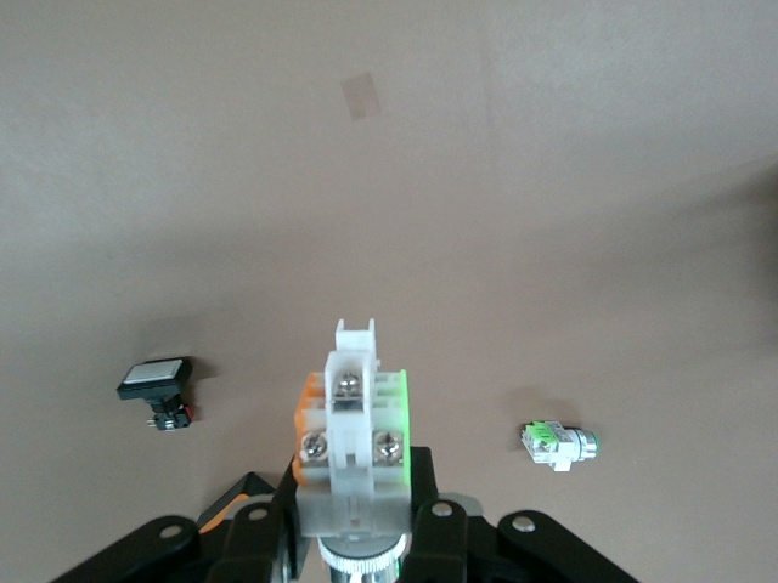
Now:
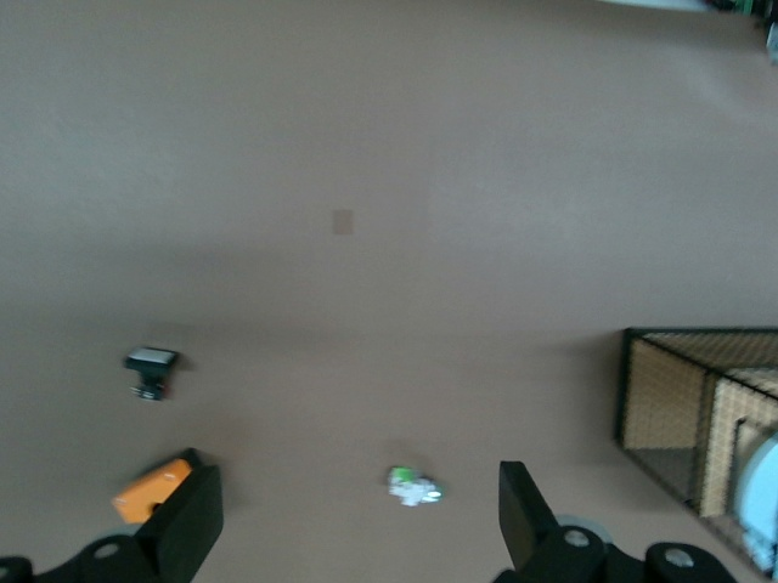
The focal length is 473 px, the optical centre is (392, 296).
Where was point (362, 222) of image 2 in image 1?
[392, 86]
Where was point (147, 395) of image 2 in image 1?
[168, 424]
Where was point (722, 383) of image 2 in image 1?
out of view
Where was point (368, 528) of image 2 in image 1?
[510, 508]
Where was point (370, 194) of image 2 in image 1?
[391, 36]
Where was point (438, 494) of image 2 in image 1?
[594, 447]
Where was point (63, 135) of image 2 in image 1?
out of view
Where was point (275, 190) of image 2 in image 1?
[243, 74]
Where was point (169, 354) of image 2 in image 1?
[175, 362]
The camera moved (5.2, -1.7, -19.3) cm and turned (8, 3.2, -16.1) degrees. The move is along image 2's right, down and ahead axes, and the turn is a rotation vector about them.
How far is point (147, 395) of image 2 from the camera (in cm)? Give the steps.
Same point in image 1: (168, 424)
Lens distortion: small
Corrected for the turn = (168, 424) rotated by (-8, -3.2, 16.1) degrees = (87, 425)
Disparity in x = 87 - 147 = -60 px
Pixels from centre = 87 - 392 = -305 px
Depth = (focal length * move right - pixels from centre * move ahead) / disparity = (473 * 5.2 - (-305) * (-19.3)) / (-60) = (2459.6 - 5886.5) / (-60) = -3426.9 / (-60) = 57.1 cm
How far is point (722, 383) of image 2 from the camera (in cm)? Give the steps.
Same point in image 1: out of view, so can't triangulate
Depth by eye ≈ 44.7 cm
